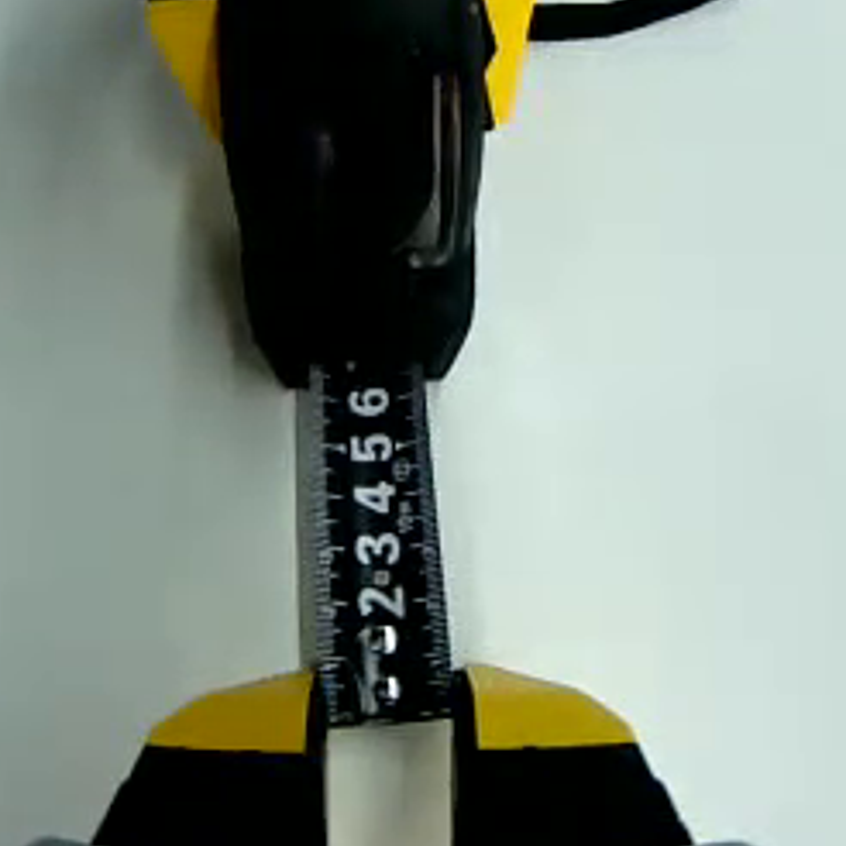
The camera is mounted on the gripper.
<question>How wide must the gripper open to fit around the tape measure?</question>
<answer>2.4cm</answer>
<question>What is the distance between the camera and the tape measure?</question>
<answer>11.0cm</answer>
